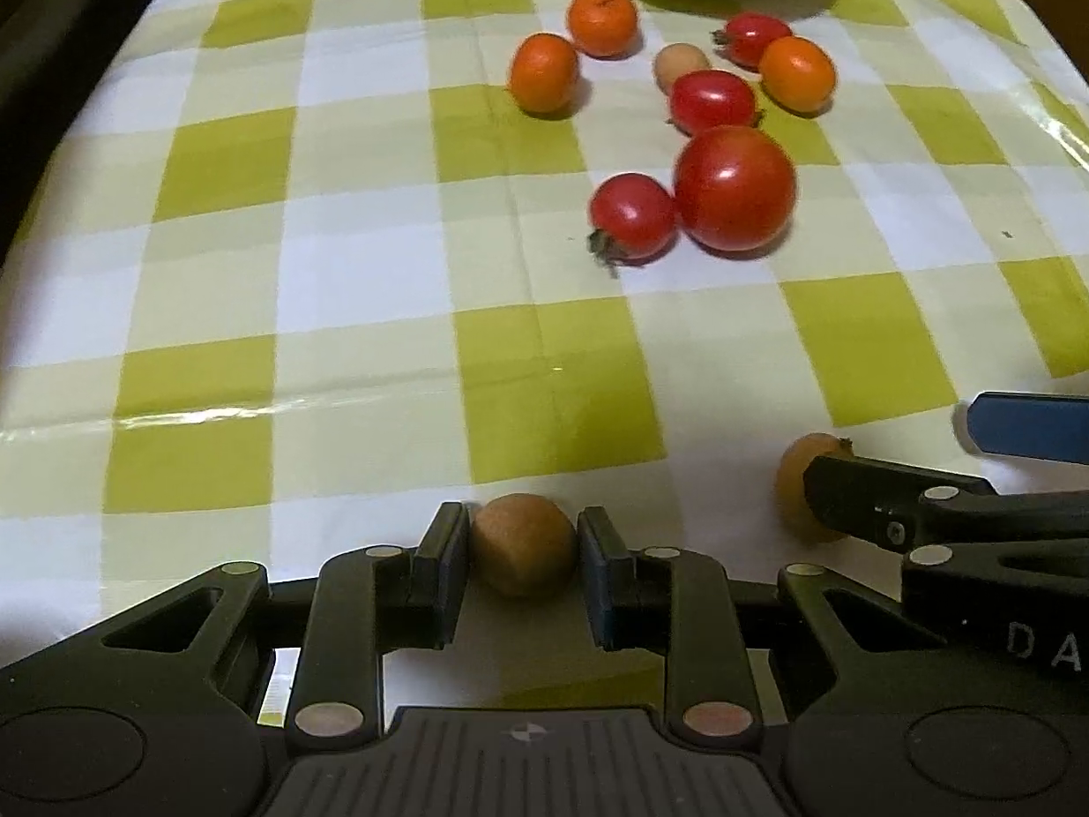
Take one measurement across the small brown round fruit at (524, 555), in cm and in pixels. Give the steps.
Actual span ≈ 2.5 cm
Endpoints: (522, 494), (527, 597)
Span in pixels = sqrt((527 - 522)^2 + (597 - 494)^2) = 103 px
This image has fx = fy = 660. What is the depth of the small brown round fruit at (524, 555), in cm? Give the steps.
Distance from the camera = focal length * actual span / span in pixels = 660 * 2.5 / 103 = 16.0 cm
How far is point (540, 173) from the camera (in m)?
0.238
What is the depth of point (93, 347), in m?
0.192
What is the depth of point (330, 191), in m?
0.229
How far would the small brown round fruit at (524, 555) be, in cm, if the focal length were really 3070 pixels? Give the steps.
Distance from the camera = focal length * actual span / span in pixels = 3070 * 2.5 / 103 = 74.5 cm
